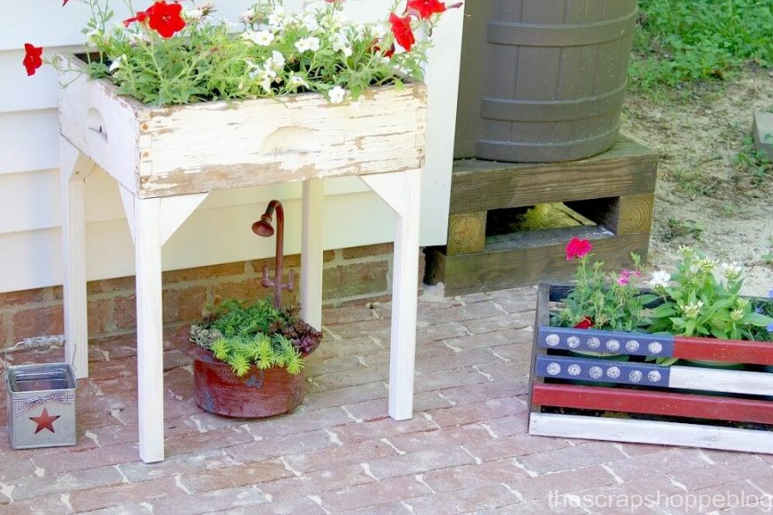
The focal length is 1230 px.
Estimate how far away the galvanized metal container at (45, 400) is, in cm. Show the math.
Edge pixels: (40, 363), (40, 448)
True span ≈ 21.7 cm
Apparent span = 448 - 363 = 85 px
Depth = focal length * true span / apparent span = 1230 * 21.7 / 85 = 314.0 cm
